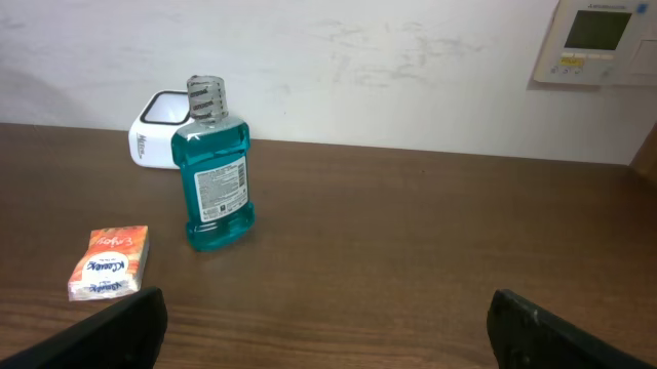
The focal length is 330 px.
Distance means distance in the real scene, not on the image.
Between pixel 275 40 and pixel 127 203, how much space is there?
0.341 m

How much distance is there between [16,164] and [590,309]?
29.76 inches

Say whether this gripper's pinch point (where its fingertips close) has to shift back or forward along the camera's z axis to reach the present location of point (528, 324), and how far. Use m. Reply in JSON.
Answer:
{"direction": "back", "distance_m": 0.018}

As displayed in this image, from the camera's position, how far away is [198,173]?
0.310 meters

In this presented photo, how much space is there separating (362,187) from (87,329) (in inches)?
17.47

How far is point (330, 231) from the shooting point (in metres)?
0.399

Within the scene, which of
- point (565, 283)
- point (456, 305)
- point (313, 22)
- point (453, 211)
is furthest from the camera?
point (313, 22)

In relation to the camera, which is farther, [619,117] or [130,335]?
[619,117]

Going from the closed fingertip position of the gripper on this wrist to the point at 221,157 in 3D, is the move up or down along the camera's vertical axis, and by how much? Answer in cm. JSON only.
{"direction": "up", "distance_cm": 6.0}

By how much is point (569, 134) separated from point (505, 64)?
0.197 m

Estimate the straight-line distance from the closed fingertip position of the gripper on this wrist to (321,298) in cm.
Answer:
22.6

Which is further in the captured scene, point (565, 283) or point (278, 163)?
point (278, 163)

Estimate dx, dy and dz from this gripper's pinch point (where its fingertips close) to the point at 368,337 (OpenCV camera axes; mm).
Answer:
(35, 94, 181)

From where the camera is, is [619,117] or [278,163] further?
[619,117]

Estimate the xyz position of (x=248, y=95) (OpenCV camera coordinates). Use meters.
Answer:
(-0.139, -0.158, 0.602)

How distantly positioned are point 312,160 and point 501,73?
1.180 ft

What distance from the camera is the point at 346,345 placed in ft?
0.879

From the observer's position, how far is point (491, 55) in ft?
1.835

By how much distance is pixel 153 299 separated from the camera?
88mm

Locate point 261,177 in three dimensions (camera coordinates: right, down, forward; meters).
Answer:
(-0.097, -0.008, 0.505)

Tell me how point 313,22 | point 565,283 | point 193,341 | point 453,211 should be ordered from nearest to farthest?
point 193,341
point 565,283
point 453,211
point 313,22

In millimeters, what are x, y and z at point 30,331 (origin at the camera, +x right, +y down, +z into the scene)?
(-235, 118, 263)

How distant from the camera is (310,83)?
0.589 metres

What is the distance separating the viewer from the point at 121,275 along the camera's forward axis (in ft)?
0.937

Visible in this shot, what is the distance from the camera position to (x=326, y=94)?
1.960ft

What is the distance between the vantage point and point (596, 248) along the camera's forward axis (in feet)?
1.315

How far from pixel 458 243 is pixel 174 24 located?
550 millimetres
